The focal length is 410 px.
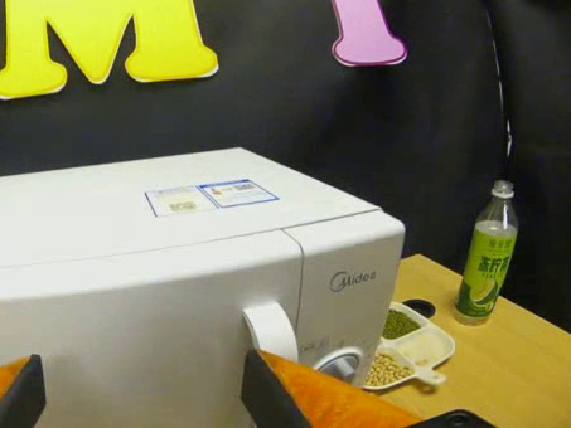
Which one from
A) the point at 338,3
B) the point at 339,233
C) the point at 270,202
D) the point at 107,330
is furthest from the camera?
the point at 338,3

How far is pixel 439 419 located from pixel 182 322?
13.3 centimetres

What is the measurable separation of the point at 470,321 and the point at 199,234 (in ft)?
1.441

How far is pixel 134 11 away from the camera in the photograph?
0.493m

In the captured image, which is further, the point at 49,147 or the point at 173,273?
the point at 49,147

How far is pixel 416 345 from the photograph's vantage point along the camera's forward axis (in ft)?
1.463

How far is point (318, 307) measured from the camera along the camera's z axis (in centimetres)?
22.0

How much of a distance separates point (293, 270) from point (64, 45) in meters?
0.497

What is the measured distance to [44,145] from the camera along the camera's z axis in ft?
1.557

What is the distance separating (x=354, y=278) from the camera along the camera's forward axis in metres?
0.224

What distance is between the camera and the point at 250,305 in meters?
0.199

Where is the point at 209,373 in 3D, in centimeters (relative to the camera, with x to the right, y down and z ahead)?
(-3.6, 10.1, 20.6)

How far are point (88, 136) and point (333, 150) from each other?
40.1 centimetres

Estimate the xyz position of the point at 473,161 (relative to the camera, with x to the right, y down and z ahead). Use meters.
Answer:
(0.401, -0.110, 0.773)

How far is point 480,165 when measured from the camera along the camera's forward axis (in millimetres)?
776

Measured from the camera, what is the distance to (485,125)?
76.0 cm

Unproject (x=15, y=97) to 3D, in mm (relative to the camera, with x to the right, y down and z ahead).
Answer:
(-357, -183, 434)

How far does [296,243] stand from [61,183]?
8.89 inches

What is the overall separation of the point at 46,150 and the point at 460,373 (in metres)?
0.627

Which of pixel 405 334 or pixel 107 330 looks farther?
pixel 405 334

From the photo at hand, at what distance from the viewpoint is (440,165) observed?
768mm

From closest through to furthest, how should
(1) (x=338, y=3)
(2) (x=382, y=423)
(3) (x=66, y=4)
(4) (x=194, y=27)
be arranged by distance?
(2) (x=382, y=423) → (3) (x=66, y=4) → (4) (x=194, y=27) → (1) (x=338, y=3)

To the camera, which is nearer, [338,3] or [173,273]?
[173,273]
